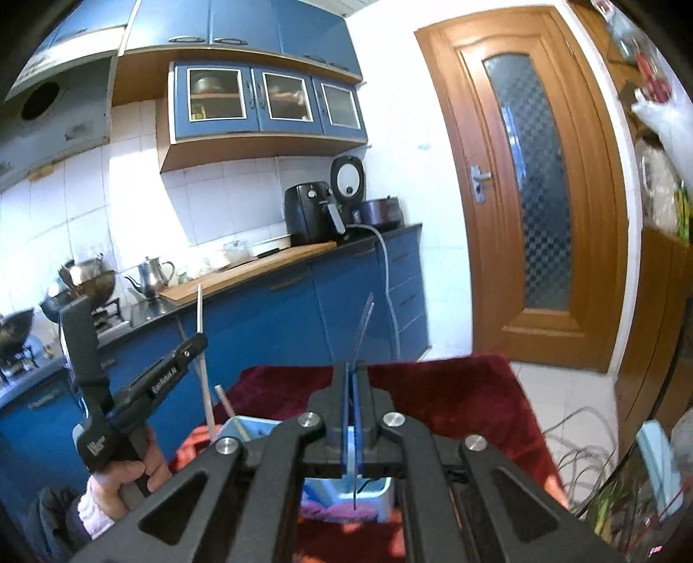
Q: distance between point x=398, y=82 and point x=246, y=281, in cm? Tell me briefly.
That's roughly 135.3 cm.

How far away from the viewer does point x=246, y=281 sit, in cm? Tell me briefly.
Approximately 72.1 cm.

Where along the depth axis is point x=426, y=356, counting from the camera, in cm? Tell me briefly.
Point x=426, y=356 sits about 158.3 cm away.

